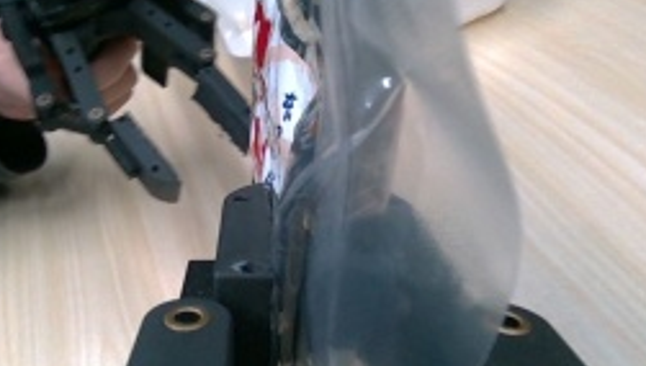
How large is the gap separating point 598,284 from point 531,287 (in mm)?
27

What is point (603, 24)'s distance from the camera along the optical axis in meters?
0.39

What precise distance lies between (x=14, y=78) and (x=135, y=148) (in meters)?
0.11

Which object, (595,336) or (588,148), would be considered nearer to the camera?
(595,336)

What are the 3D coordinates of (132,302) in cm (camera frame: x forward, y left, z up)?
(29.8, 10.5, -6.6)

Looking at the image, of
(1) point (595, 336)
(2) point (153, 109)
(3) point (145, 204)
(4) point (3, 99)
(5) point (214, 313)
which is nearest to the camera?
(5) point (214, 313)

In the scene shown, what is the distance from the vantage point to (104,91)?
0.942 feet

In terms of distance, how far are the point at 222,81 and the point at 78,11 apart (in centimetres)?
7.5

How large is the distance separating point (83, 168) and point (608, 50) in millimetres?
359

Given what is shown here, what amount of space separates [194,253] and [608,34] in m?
0.30

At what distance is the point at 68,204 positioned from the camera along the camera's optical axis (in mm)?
366

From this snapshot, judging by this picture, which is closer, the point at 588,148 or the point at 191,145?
the point at 588,148

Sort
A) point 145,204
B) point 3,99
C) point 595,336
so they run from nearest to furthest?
point 595,336 < point 3,99 < point 145,204

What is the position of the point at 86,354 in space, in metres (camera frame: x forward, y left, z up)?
(0.279, 0.124, -0.090)

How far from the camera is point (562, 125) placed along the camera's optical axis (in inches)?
13.16

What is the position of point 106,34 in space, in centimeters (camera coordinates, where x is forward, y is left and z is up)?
(26.4, 10.6, 7.3)

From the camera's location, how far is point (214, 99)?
25.6cm

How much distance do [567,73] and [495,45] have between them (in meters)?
0.05

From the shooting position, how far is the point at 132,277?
1.019 ft

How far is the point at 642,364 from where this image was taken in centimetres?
23.4

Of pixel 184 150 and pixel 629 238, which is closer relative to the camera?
pixel 629 238

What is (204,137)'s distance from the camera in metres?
0.39

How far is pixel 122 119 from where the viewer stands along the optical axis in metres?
0.23
